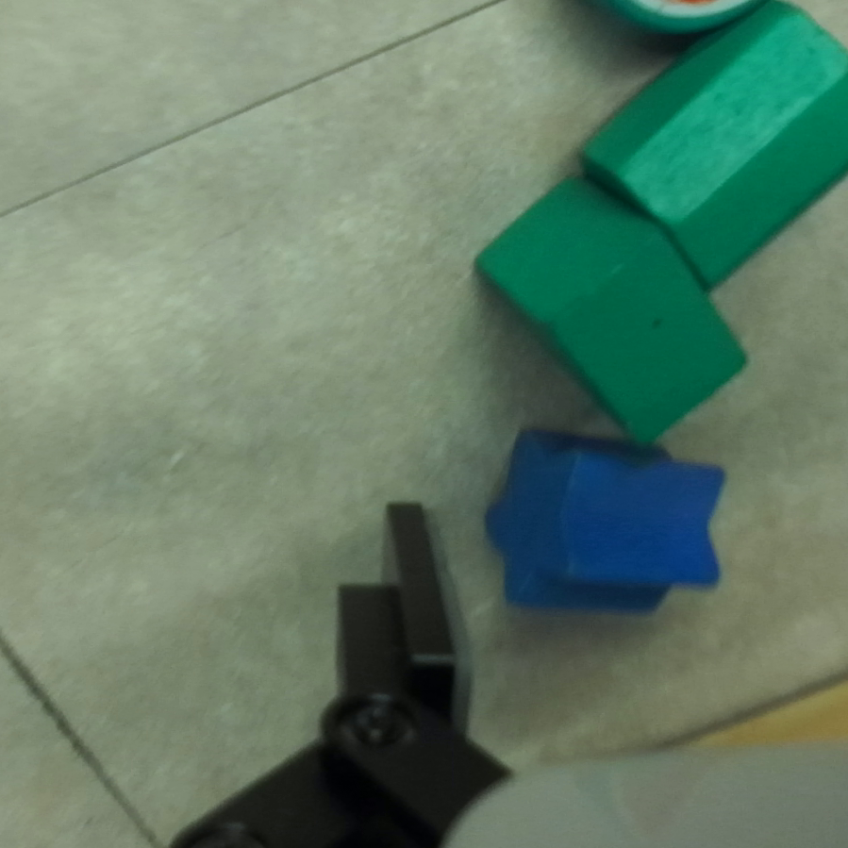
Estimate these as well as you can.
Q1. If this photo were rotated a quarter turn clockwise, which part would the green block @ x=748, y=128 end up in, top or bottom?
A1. bottom

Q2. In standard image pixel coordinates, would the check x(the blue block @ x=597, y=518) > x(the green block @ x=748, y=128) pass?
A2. no

